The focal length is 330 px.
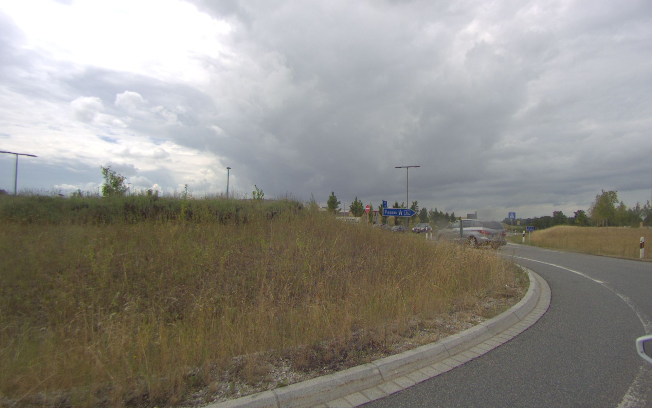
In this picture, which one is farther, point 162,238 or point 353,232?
point 353,232

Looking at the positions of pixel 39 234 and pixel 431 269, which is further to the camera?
pixel 431 269

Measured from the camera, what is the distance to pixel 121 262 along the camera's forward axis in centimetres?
544

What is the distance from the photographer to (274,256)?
6454 millimetres

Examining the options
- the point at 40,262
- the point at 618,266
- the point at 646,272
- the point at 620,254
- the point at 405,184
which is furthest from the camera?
the point at 405,184

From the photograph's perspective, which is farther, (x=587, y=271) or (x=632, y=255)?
(x=632, y=255)

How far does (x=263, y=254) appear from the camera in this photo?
6.82 meters

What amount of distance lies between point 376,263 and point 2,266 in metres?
6.58

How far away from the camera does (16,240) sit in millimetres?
6248

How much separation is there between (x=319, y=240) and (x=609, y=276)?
24.9ft

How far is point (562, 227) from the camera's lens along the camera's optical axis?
3523 centimetres

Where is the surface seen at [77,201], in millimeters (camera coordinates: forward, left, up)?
(8787, 6589, 129)

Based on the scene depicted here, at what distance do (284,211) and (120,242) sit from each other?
14.7 feet

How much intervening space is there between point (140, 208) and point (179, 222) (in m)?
1.51

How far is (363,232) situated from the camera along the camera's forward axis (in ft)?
35.9

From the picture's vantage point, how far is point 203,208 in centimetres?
891

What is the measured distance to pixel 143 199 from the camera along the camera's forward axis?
8.89 metres

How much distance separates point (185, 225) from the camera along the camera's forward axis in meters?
8.05

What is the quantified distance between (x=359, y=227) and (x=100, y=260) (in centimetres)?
742

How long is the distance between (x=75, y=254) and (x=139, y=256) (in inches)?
36.1

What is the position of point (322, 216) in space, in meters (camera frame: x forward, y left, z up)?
(10.56, 0.20, -0.30)

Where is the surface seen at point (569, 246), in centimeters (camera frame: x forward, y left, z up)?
(1921, -1388, -219)

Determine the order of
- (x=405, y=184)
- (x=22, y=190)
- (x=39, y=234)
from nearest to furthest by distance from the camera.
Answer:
1. (x=39, y=234)
2. (x=22, y=190)
3. (x=405, y=184)
